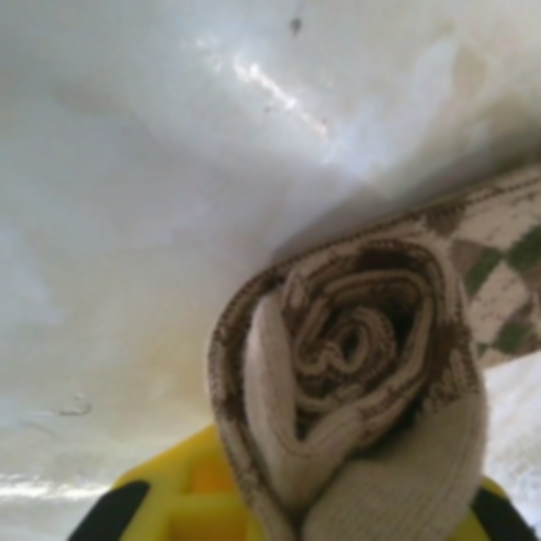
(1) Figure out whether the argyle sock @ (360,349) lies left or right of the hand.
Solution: right
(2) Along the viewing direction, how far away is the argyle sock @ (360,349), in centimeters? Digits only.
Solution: 8.4
